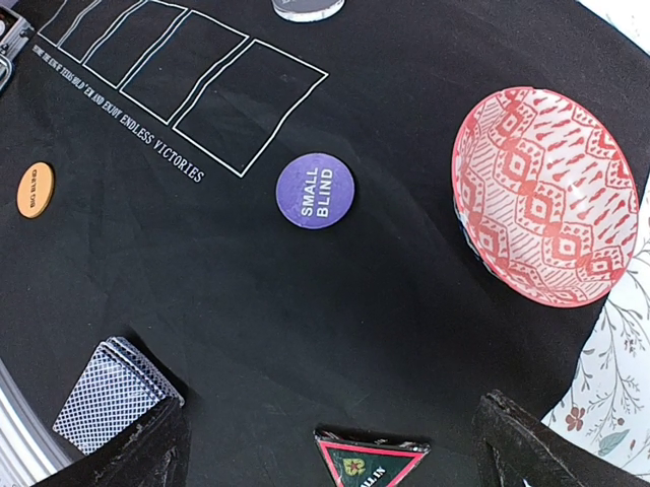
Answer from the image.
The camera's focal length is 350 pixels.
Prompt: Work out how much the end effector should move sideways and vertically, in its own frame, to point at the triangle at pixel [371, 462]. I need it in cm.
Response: 2.4 centimeters right, then 9.8 centimeters down.

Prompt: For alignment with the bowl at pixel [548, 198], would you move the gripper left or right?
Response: Right.

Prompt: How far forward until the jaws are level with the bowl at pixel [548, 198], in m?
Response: ~0.117 meters.

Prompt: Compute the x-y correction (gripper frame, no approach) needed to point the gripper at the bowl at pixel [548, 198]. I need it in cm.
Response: 13.8 centimeters right, then 3.3 centimeters up.

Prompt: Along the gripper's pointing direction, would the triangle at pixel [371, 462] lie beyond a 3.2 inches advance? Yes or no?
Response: No.

